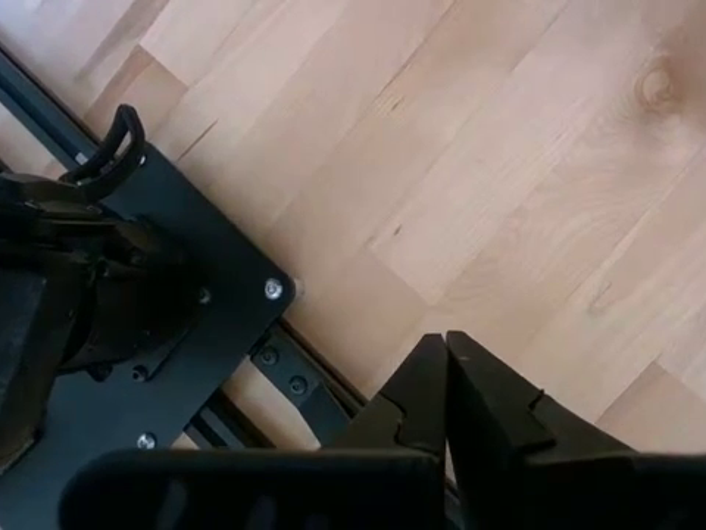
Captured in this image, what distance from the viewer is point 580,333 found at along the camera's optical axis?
0.22m

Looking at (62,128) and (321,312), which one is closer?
(321,312)

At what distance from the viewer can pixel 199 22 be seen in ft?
0.93

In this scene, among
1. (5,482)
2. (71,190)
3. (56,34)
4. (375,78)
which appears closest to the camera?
(71,190)

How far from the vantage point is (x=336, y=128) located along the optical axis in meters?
0.26

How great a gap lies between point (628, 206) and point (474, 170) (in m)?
0.07

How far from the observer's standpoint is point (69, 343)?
153 millimetres

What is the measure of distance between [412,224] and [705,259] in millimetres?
138

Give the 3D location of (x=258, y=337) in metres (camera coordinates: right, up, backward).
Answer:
(-0.046, -0.036, -0.236)

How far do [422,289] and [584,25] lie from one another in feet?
0.50

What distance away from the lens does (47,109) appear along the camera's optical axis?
0.29 metres

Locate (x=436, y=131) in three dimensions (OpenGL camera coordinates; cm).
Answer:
(4.3, 6.8, -24.3)

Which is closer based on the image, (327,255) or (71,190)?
(71,190)

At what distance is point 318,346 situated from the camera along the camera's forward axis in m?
0.26

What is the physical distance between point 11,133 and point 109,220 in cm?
19.4

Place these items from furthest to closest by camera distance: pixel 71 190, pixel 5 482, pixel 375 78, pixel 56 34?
pixel 56 34
pixel 5 482
pixel 375 78
pixel 71 190

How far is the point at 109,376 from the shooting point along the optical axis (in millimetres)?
258

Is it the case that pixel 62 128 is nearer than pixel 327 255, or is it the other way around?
pixel 327 255

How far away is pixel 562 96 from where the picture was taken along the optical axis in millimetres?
227

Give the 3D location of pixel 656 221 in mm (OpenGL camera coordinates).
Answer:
(142, 20, -213)

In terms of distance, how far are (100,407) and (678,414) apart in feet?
0.94

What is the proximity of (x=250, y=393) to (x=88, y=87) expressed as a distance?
0.693 ft

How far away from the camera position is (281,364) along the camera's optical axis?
23.3 centimetres
